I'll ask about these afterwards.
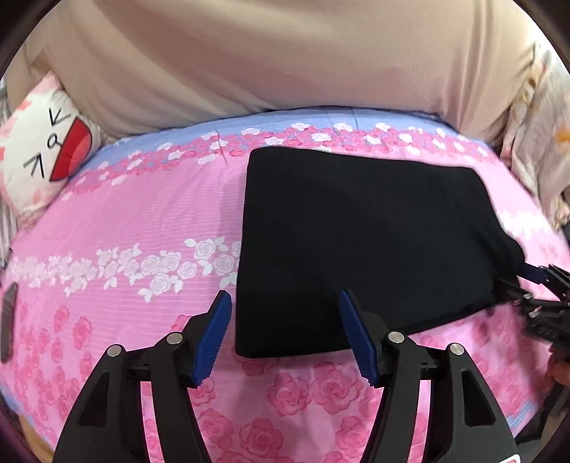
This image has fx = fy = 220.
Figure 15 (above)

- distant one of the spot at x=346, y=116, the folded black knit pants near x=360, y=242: The spot at x=346, y=116.
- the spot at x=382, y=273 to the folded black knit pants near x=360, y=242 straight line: 3.3 centimetres.
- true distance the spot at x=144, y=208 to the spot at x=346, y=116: 44.7 centimetres.
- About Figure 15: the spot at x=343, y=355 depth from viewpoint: 14.7 centimetres.
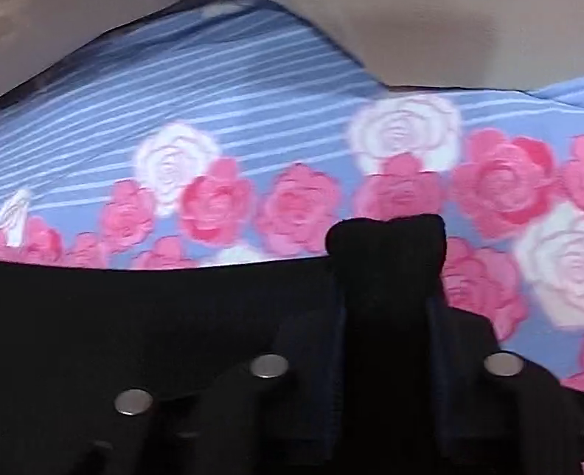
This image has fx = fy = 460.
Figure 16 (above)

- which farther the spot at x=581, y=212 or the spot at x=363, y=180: The spot at x=363, y=180.
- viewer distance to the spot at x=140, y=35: 19.3 centimetres.
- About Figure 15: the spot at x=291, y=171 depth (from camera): 23.4 centimetres.
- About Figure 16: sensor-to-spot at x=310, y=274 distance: 12.8 centimetres.
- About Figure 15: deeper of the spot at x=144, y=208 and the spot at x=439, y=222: The spot at x=144, y=208.
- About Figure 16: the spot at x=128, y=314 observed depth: 14.4 centimetres.
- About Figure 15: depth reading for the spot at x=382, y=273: 16.6 centimetres.
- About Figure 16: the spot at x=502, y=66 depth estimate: 12.3 centimetres.
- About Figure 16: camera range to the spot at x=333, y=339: 9.2 centimetres.
